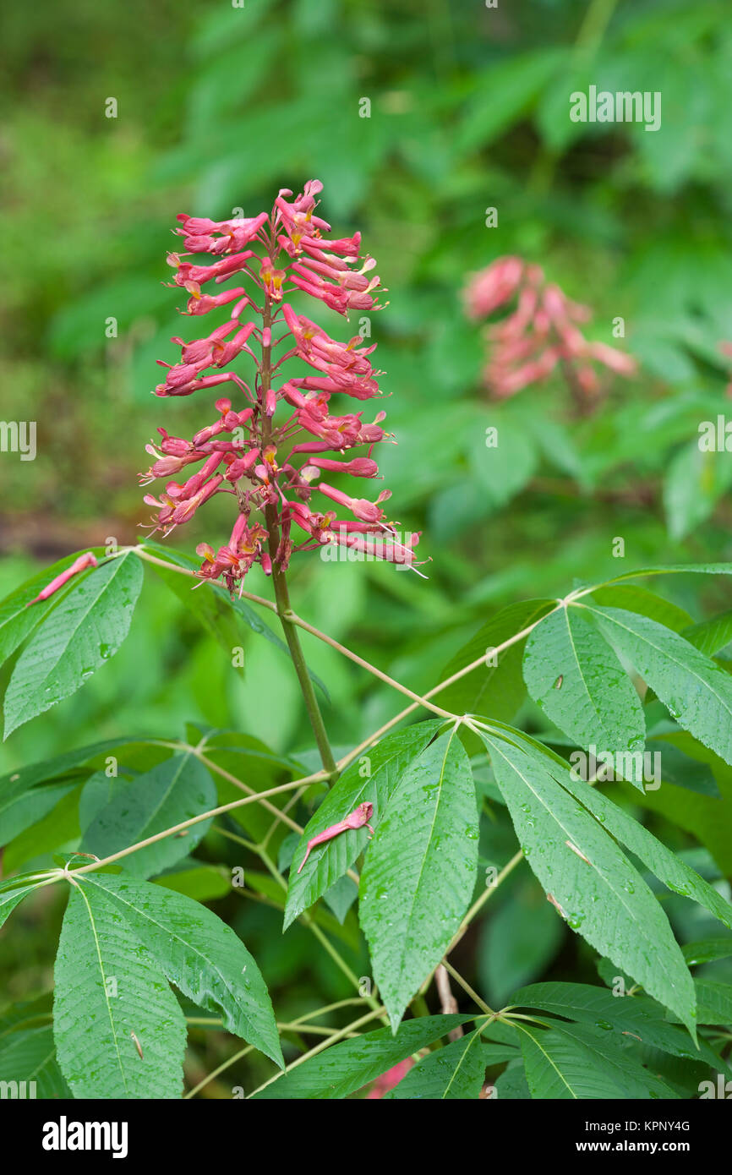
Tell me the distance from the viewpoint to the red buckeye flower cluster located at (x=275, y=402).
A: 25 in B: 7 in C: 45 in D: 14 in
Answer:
A
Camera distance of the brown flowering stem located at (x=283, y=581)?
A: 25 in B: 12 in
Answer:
A
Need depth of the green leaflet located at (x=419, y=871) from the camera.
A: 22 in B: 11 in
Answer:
A
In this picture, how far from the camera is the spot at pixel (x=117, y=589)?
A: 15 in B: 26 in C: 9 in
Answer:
B
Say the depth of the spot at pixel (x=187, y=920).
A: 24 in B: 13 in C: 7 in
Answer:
A
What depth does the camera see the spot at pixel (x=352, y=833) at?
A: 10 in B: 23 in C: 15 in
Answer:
B
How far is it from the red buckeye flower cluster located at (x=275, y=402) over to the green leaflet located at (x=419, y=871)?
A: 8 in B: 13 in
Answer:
A
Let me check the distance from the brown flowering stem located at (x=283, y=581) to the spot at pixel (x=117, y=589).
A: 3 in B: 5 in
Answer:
A
